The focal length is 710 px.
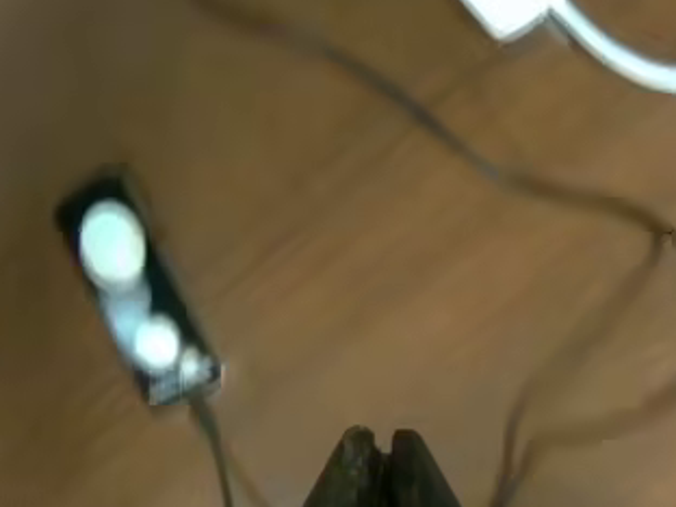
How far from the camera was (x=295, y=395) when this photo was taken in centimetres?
46.6

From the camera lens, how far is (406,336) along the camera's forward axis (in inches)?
16.77

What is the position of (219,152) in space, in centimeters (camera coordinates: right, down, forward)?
(-7.5, -6.5, 45.7)

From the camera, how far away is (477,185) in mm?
391

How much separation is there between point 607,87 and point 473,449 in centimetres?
22.2

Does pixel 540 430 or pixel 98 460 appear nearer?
pixel 540 430

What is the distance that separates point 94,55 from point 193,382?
0.234 m

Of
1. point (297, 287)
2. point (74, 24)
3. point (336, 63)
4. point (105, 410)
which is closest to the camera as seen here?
point (336, 63)

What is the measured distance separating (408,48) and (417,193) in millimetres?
83

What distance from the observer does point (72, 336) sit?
1.764 feet

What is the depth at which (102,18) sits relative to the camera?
18.79 inches

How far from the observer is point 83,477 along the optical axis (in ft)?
1.832

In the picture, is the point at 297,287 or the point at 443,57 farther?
the point at 297,287

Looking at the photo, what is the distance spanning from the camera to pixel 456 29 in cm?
38.1

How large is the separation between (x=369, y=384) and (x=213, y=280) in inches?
4.92

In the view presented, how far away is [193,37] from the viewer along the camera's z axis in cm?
45.1

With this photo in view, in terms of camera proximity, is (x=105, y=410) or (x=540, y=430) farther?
(x=105, y=410)

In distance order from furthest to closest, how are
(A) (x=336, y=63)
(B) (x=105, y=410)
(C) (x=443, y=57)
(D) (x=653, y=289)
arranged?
1. (B) (x=105, y=410)
2. (A) (x=336, y=63)
3. (C) (x=443, y=57)
4. (D) (x=653, y=289)

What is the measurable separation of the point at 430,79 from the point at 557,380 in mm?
184

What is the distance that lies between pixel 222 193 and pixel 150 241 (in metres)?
0.067

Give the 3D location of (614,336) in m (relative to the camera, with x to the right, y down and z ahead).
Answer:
(0.150, 0.045, 0.376)

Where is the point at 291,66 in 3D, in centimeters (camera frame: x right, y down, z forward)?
(-2.8, -11.4, 42.6)

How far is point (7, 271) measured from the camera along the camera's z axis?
21.85 inches
